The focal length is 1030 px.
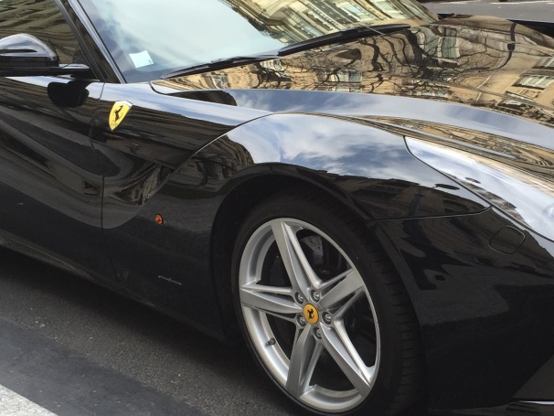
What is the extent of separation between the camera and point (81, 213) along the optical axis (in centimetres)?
379

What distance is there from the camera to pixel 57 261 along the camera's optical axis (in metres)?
4.11

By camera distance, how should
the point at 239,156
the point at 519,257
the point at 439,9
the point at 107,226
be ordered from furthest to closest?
the point at 439,9 → the point at 107,226 → the point at 239,156 → the point at 519,257

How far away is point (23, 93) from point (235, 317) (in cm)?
132

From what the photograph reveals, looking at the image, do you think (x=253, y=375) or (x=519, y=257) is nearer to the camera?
(x=519, y=257)

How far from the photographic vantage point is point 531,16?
14.2m

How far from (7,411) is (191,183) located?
3.09ft

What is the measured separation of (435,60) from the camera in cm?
359

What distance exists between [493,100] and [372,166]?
0.55m

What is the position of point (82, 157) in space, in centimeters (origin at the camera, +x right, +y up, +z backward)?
(-68, 18, -373)

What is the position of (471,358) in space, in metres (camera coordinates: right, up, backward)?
(0.51, -0.39, -2.66)

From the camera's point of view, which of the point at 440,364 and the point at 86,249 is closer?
the point at 440,364

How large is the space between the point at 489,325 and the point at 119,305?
2131 millimetres

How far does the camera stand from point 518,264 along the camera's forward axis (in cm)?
252

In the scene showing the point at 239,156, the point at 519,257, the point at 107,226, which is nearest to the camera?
the point at 519,257

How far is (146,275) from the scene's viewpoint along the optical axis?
358cm

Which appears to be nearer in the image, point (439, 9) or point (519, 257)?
point (519, 257)

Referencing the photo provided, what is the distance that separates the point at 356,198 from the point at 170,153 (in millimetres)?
815

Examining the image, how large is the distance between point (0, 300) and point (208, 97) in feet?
5.57

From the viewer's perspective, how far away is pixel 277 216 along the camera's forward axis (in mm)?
3039

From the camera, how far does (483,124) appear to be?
2.95 m

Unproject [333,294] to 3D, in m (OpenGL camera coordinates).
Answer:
(0.16, -0.25, -2.94)

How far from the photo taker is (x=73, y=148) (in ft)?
12.4
